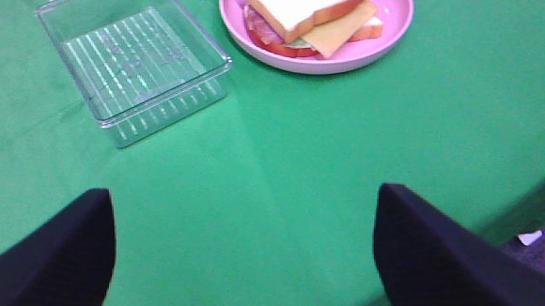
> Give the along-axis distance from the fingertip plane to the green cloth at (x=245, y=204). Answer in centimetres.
23.2 cm
